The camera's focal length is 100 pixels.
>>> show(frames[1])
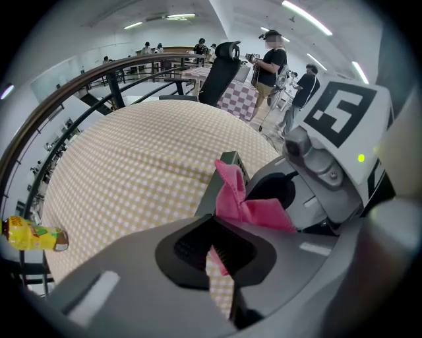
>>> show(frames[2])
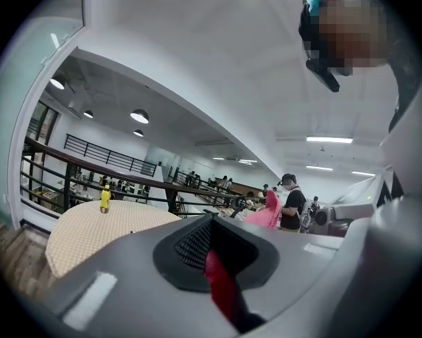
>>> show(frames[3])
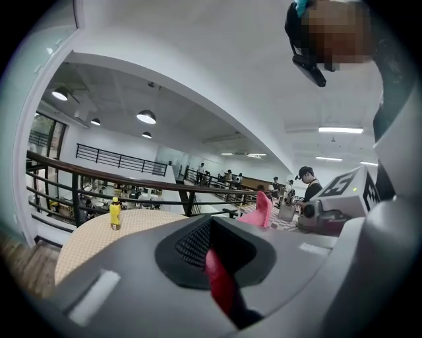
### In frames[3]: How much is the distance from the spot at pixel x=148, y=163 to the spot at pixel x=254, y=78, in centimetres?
650 centimeters.

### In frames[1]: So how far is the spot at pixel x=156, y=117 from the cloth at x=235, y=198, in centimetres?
39 centimeters.

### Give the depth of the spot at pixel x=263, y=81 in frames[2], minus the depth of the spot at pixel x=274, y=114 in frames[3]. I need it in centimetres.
-81 centimeters.

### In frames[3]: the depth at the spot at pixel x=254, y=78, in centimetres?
171 centimeters.

